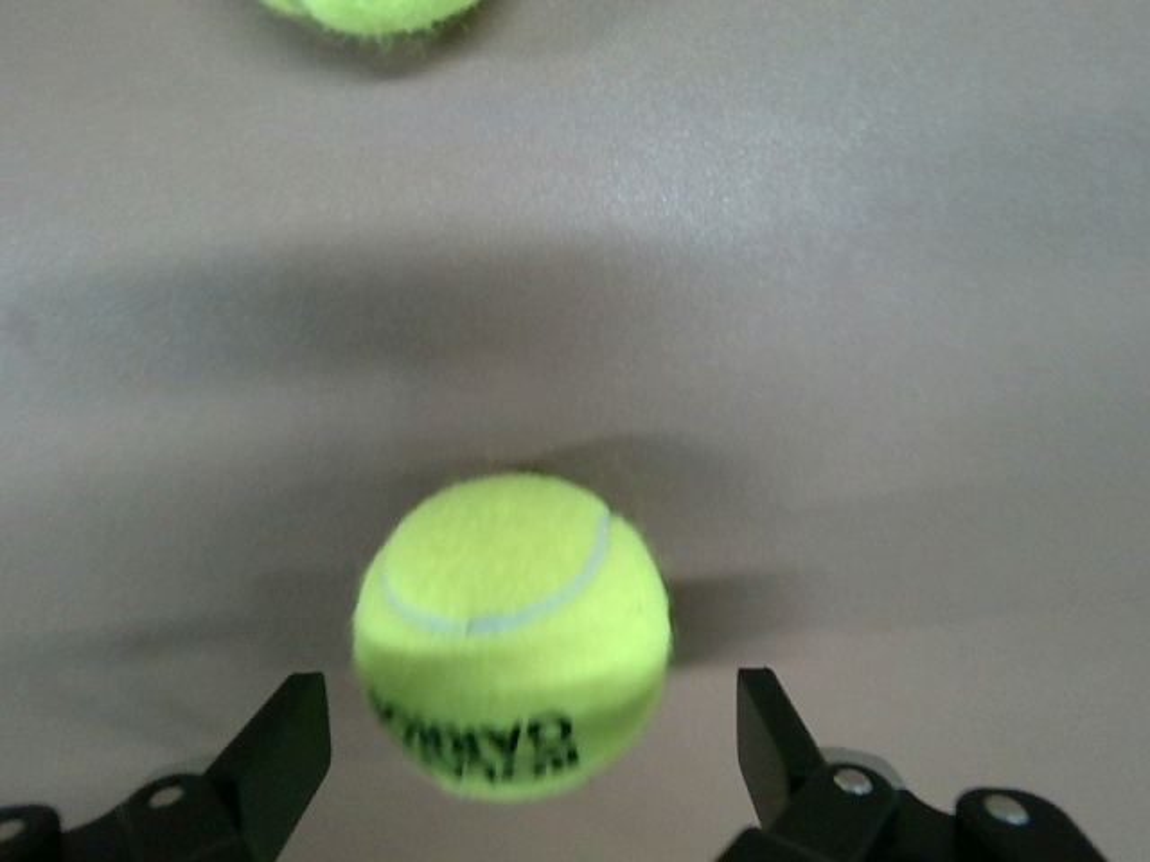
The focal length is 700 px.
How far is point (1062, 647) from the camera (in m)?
0.190
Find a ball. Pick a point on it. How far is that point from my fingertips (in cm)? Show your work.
Where the fingertips would meet: pixel (533, 686), depth: about 16.4 cm
Ball: pixel (513, 618), depth: about 12.6 cm
Ahead = object depth - fingertip depth = 12.6 - 16.4 = -3.8 cm
Right of the fingertips: about -0.1 cm
Down from the fingertips: about -2.6 cm
Total distance = sqrt(ahead^2 + right^2 + down^2) = sqrt((-3.8)^2 + (-0.1)^2 + (-2.6)^2) = 4.6 cm
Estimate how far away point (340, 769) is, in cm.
19.8
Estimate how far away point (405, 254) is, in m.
0.165
